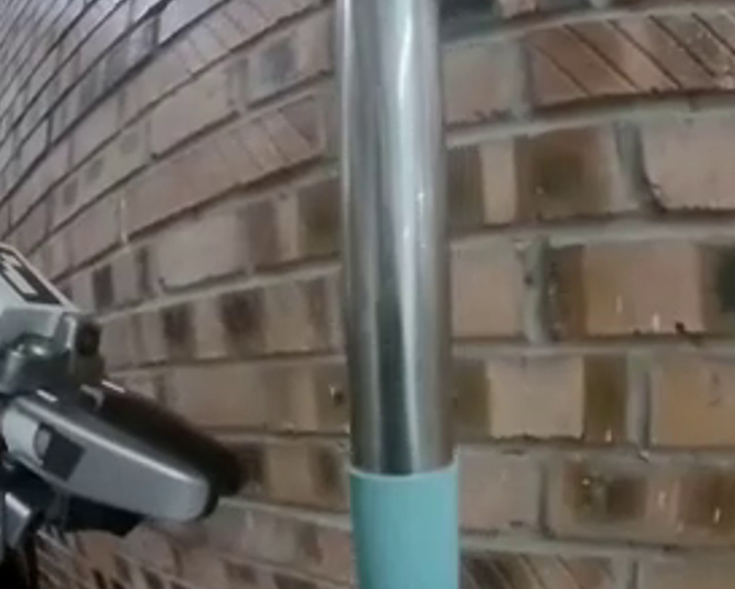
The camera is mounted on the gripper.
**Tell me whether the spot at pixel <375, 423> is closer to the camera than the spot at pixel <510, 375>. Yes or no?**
yes

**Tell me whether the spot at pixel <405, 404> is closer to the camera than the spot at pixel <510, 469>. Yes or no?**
yes

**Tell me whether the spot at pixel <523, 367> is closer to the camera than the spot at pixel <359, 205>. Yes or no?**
no

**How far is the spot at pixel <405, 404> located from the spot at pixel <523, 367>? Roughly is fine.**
0.15 m

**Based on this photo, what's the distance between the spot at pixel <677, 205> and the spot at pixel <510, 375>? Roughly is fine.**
0.12 m

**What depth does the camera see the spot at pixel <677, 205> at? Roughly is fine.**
0.18 m

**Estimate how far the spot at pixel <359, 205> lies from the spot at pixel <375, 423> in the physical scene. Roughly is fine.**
0.05 m

